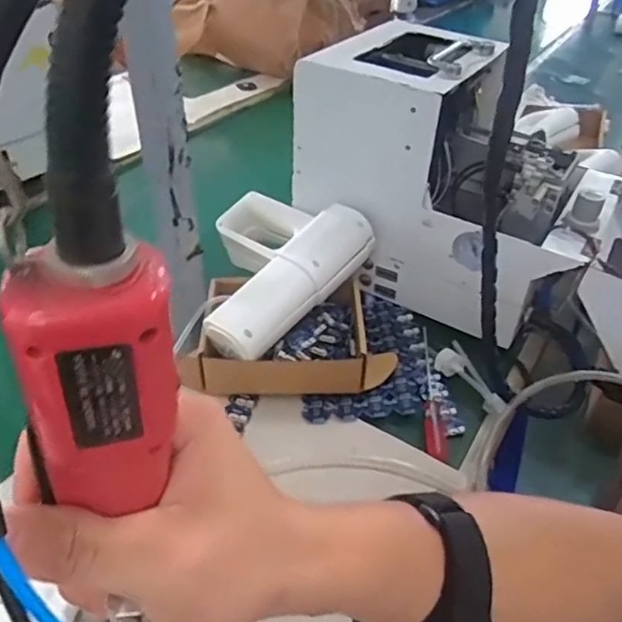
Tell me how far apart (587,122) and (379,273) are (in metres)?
0.659

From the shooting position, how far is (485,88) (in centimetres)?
73.3

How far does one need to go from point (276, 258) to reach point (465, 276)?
213 millimetres

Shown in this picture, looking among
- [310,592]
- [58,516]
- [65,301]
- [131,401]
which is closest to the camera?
[65,301]

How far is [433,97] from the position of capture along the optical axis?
54.9 cm

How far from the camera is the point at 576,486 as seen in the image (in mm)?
1620

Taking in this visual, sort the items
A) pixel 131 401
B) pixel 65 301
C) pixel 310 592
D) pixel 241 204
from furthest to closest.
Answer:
pixel 241 204 > pixel 310 592 > pixel 131 401 > pixel 65 301

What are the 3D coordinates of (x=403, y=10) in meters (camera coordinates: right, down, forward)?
(0.290, -0.946, 1.805)

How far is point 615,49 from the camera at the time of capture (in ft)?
6.440

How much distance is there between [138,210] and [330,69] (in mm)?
242

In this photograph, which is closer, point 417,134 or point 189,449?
point 189,449

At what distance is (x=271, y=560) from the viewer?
21.4 centimetres

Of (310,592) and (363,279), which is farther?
(363,279)

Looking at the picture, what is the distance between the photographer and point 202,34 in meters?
1.359

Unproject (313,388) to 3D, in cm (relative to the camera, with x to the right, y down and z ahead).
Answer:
(0.3, 7.8, 59.7)

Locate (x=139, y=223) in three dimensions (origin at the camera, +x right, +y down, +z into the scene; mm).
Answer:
(-161, -82, 555)

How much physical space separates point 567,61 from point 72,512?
1856 millimetres

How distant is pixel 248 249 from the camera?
0.673 meters

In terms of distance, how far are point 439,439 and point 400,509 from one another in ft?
0.968

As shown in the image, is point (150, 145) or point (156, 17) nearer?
point (156, 17)

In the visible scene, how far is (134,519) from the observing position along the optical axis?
19.2cm

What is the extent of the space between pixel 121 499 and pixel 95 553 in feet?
0.059

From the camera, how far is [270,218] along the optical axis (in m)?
0.705
